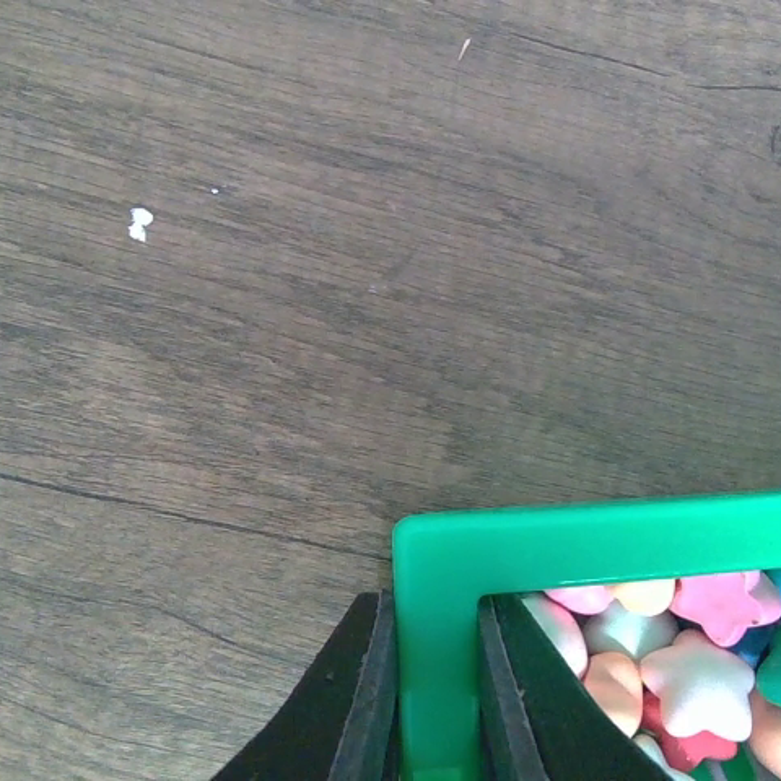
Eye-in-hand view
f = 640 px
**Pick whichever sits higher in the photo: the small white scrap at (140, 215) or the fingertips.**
The small white scrap at (140, 215)

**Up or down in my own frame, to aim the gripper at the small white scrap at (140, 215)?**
Up

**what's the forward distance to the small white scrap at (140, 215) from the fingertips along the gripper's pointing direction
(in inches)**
3.4 inches

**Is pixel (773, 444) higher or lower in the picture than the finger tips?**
Higher

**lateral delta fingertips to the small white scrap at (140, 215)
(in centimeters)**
Left: 7.3 centimeters

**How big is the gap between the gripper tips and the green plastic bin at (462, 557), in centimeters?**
1.8 centimeters

